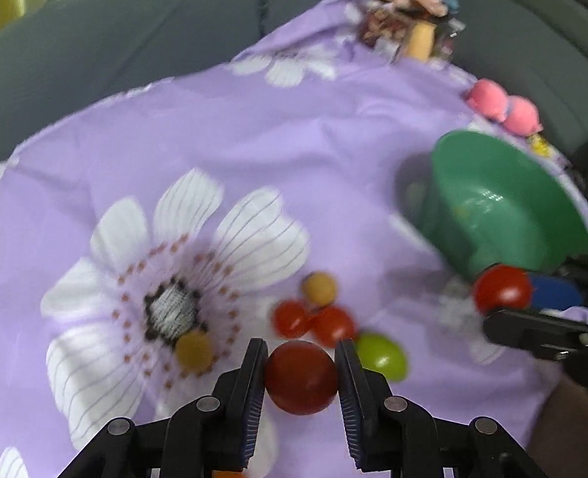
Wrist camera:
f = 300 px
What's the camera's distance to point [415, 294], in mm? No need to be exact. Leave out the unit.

217

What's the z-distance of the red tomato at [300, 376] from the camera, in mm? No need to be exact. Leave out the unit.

97

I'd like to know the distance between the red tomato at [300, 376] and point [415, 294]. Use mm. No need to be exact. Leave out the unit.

151

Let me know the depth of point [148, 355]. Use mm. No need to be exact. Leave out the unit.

182

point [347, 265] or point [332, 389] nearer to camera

point [332, 389]

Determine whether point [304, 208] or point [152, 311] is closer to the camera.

point [152, 311]

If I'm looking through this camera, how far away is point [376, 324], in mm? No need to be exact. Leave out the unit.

212

